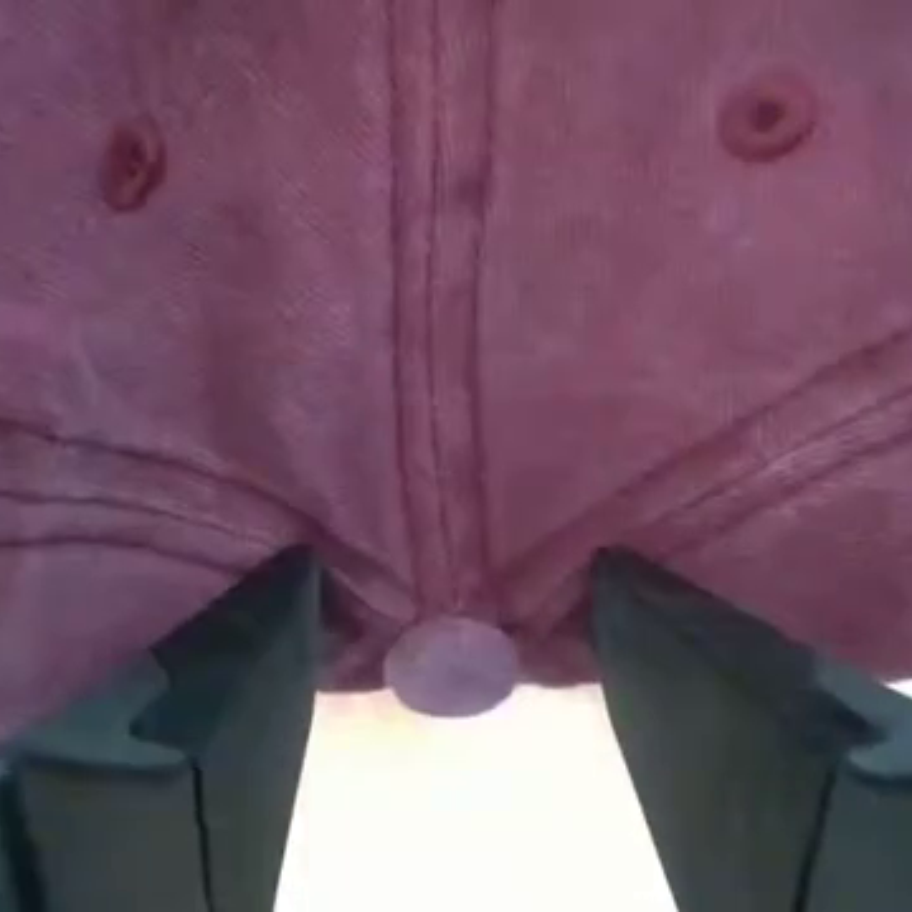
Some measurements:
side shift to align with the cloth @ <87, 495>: 5.0 cm left
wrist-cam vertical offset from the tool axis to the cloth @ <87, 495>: 1.3 cm up
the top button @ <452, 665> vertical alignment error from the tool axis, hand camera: 1.0 cm down
